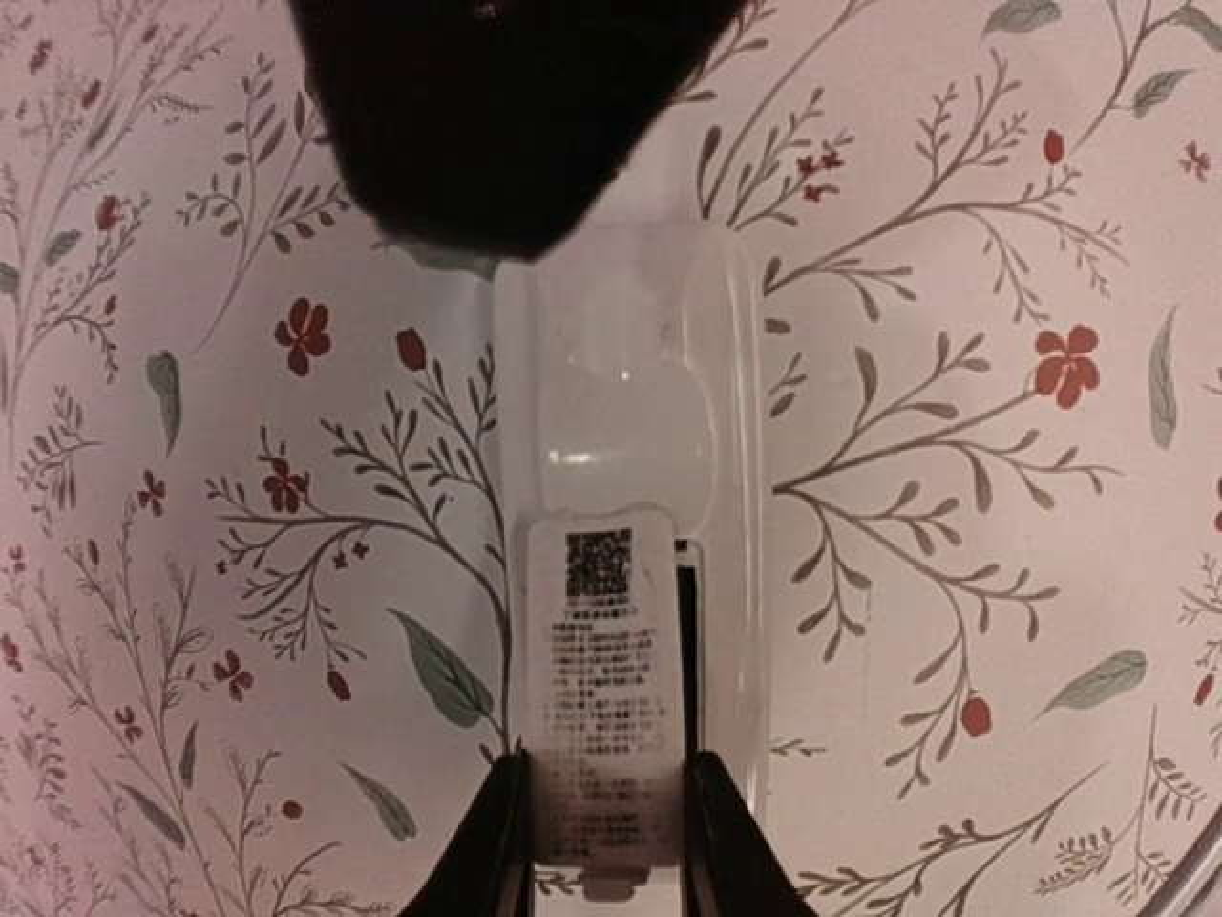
Query: How far back from the lens is the printed sticker at x=602, y=669?
Result: 3.7 in
Query: Does the printed sticker at x=602, y=669 measure wider than 2 in across? Yes or no?
Result: no
Query: I want to know how far the remote control at x=608, y=707 is from the printed sticker at x=602, y=669.
Result: 0.2 in
